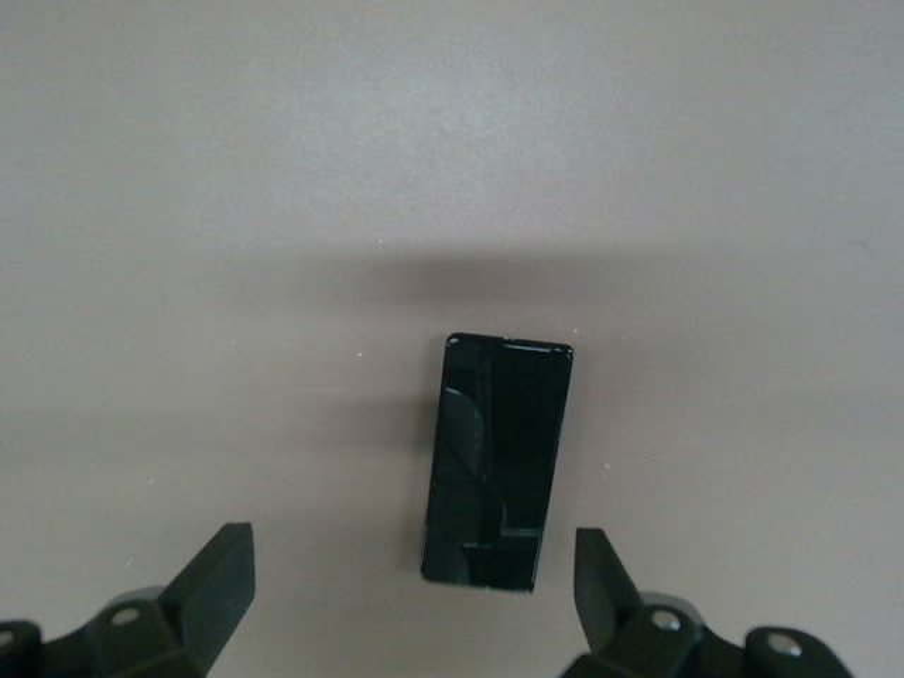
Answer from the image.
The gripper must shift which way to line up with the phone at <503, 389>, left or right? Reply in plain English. Right!
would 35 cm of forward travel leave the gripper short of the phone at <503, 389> no
